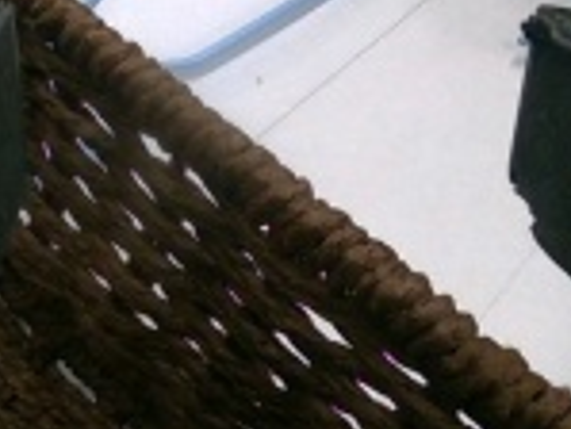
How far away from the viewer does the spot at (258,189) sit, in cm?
13.0 centimetres
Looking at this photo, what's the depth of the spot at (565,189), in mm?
106 millimetres
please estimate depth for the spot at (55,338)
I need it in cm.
22.3 centimetres
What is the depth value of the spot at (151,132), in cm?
14.2 centimetres
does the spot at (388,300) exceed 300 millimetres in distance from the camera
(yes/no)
no
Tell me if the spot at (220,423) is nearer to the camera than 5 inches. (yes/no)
no
